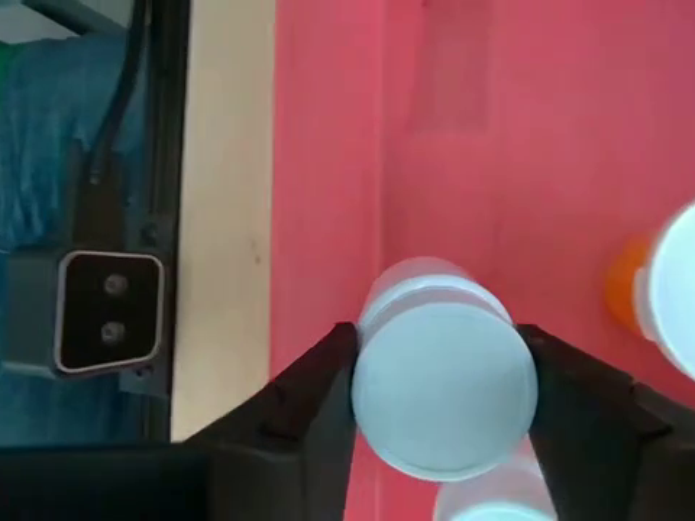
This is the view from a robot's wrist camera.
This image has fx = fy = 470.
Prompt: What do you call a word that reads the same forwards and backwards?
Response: It's called a palindrome.

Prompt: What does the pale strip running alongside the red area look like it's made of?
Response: It looks like light-coloured wood.

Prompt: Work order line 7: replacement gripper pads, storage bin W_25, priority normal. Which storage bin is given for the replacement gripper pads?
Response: The storage bin is W_25.

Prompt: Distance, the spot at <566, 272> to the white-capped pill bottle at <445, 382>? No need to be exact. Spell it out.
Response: Ninety-six millimetres

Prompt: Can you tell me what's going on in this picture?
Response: A dark gripper is holding a white-lidded container over a red surface, with other white-topped containers nearby and a camera-like device off to the left.

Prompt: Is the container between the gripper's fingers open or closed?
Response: It looks closed, with a white lid on top.

